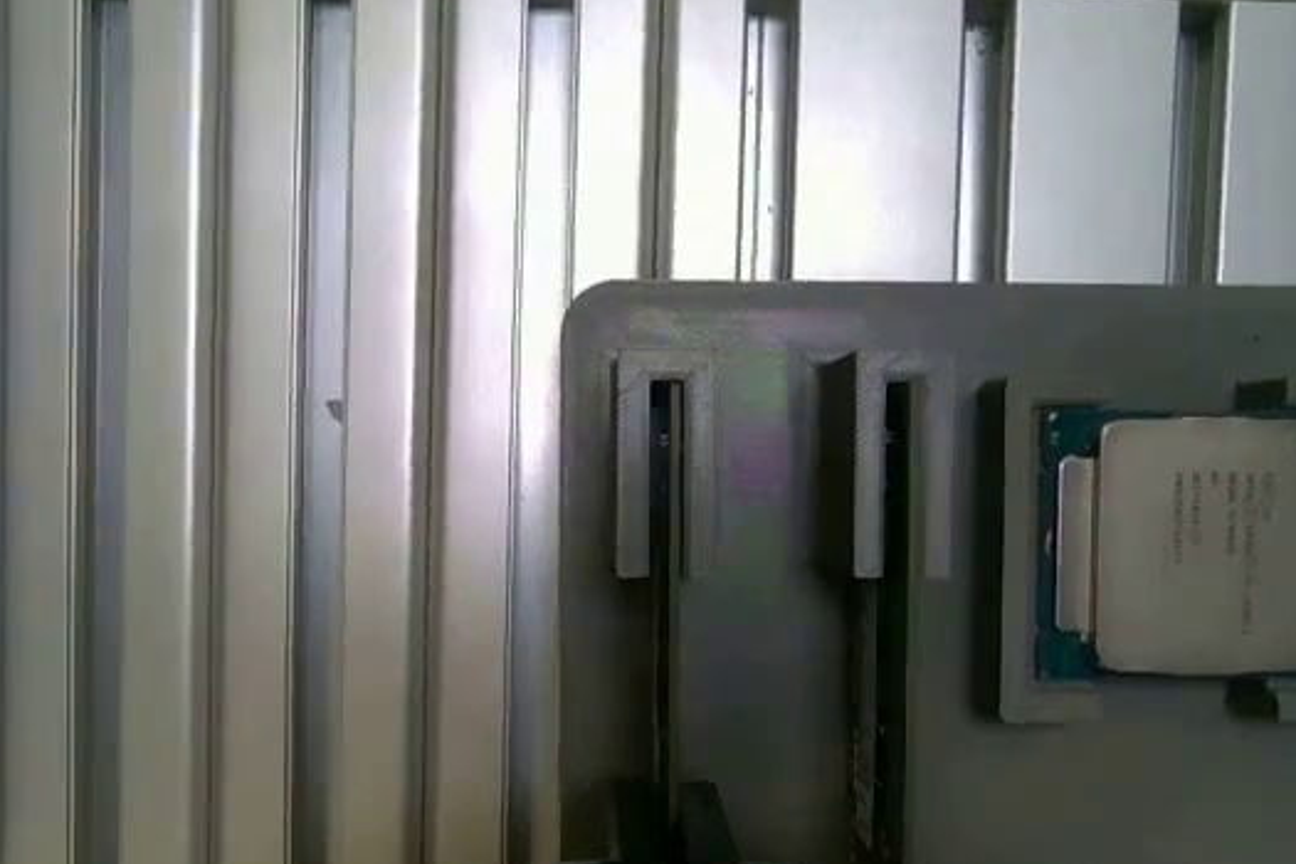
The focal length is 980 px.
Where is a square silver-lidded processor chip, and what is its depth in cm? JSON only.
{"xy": [1208, 499], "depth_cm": 15.7}
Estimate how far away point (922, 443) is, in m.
0.147
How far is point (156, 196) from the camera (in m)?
0.177
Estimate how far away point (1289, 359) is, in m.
0.169
